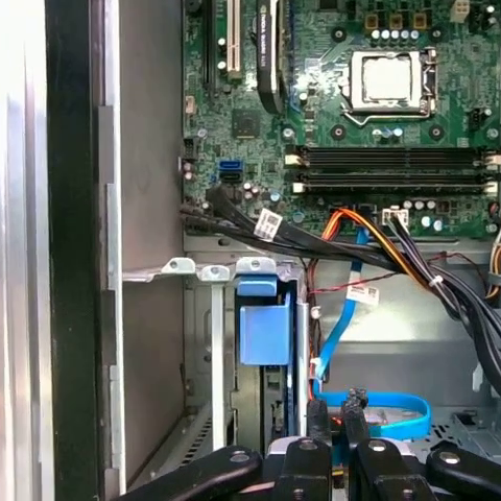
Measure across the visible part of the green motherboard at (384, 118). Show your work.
True size ≈ 24.3 cm
Edges: (184, 117), (500, 119)
Apparent size = √((500 − 184)² + (119 − 117)²) = 316 px
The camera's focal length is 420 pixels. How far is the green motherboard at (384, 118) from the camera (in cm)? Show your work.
Distance from the camera = focal length × true size / apparent size = 420 × 24.3 / 316 = 32.3 cm
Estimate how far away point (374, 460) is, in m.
0.105
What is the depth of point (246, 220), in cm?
25.6
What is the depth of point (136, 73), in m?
0.236
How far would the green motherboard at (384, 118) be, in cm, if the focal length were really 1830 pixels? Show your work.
Distance from the camera = focal length × true size / apparent size = 1830 × 24.3 / 316 = 140.7 cm
